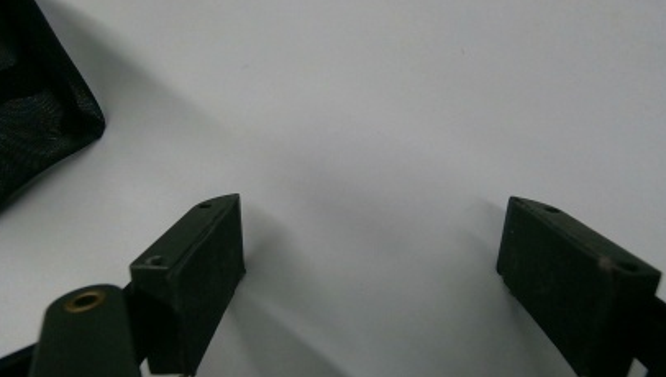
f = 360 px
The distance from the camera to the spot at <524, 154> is 129 millimetres.
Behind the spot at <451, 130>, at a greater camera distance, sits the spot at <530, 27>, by 25 millimetres.
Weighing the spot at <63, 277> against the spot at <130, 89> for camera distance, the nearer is the spot at <63, 277>.
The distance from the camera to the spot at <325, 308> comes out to 115 millimetres.
